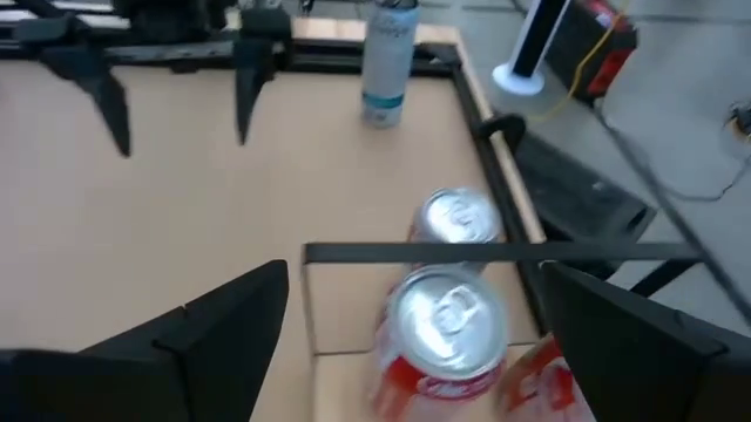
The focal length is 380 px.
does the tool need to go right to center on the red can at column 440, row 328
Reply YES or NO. YES
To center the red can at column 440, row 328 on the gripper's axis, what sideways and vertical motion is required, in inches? right: 0.7 in / down: 2.2 in
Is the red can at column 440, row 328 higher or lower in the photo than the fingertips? lower
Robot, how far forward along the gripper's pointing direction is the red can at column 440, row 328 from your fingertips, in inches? 1.9 in
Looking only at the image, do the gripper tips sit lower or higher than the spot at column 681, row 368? higher
